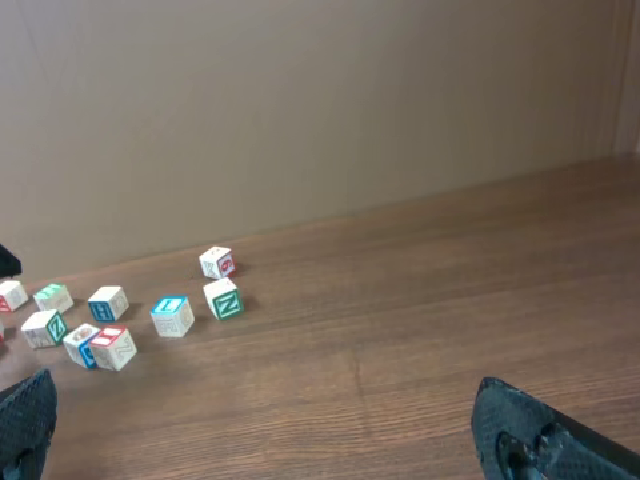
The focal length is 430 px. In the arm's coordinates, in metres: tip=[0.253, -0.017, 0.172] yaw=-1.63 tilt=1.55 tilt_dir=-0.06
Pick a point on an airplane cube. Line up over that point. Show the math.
Airplane cube: pixel (107, 302)
Going straight down, the gripper lands: below the image
Gap right in the image ≈ -0.217 m
Gap up in the image ≈ 0.339 m
Image right, in the arm's axes = (cos(yaw), sin(yaw)) = (cos(-1.63), sin(-1.63)) = (-0.059, -0.998)
Image up, in the arm's axes = (-sin(yaw), cos(yaw)) = (0.998, -0.059)
Move = gap right · image right + gap up · image up = -0.217 · (-0.059, -0.998) + 0.339 · (0.998, -0.059) = (0.351, 0.197) m
New position = tip + move = (0.253, -0.017) + (0.351, 0.197) = (0.604, 0.180) m
Length of the move = √(0.351² + 0.197²) = 0.403 m
Lined up before the move (within 0.02 m)? 0.403 ≥ 0.02, so no
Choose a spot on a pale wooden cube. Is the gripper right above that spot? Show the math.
Pale wooden cube: pixel (114, 347)
Going straight down, the gripper lands: below the image
Gap right in the image ≈ -0.182 m
Gap up in the image ≈ 0.256 m
Image right, in the arm's axes = (cos(yaw), sin(yaw)) = (cos(-1.63), sin(-1.63)) = (-0.059, -0.998)
Image up, in the arm's axes = (-sin(yaw), cos(yaw)) = (0.998, -0.059)
Move = gap right · image right + gap up · image up = -0.182 · (-0.059, -0.998) + 0.256 · (0.998, -0.059) = (0.266, 0.167) m
New position = tip + move = (0.253, -0.017) + (0.266, 0.167) = (0.519, 0.150) m
Length of the move = √(0.266² + 0.167²) = 0.314 m
Lined up (within 0.02 m)? 0.314 ≥ 0.02, so no
